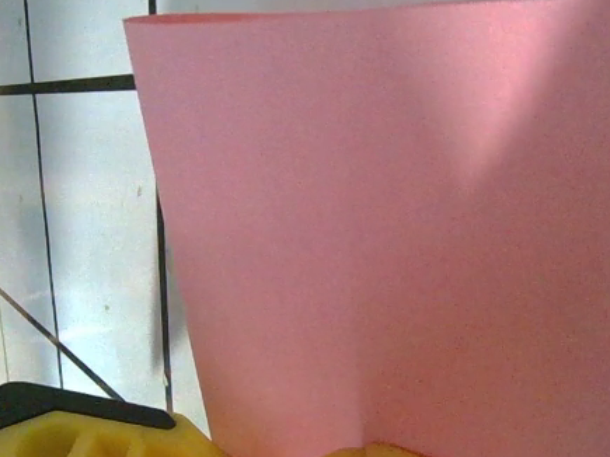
(1) Which is closest to the camera between the white tiles at (75, 212) and the surface at (268, 412)?
Solution: surface at (268, 412)
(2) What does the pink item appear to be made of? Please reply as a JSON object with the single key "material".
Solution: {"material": "paper or thin card"}
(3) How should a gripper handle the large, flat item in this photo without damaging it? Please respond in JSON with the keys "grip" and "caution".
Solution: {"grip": "Pinch it lightly along an edge", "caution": "Avoid creasing, folding or tearing it"}
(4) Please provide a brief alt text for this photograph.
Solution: Pink sheet before a white surface with dark lines, yellow gripper below
